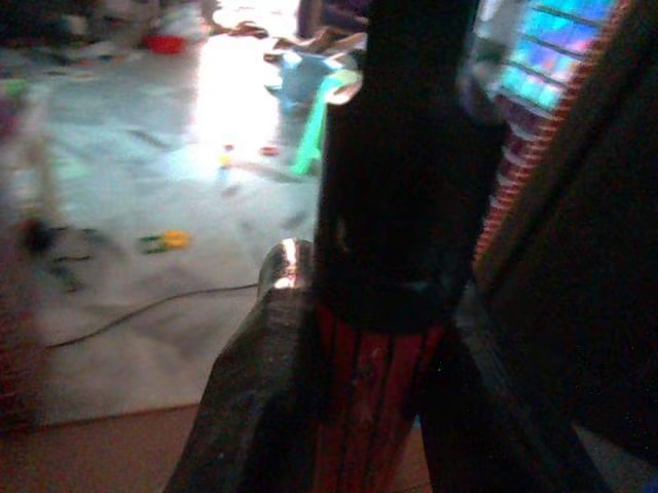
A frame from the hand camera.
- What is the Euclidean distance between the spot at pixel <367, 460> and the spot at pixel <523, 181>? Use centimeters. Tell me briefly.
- From the spot at pixel <367, 460> to the spot at pixel <523, 181> it is 85.9 cm.
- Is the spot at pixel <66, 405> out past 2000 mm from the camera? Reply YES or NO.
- NO
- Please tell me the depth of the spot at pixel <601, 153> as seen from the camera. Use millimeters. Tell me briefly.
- Looking through the camera, the spot at pixel <601, 153> is about 784 mm away.
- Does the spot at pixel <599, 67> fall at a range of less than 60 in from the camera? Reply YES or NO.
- YES
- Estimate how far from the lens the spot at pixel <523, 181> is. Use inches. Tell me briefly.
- From the viewpoint of this photo, the spot at pixel <523, 181> is 32.7 in away.
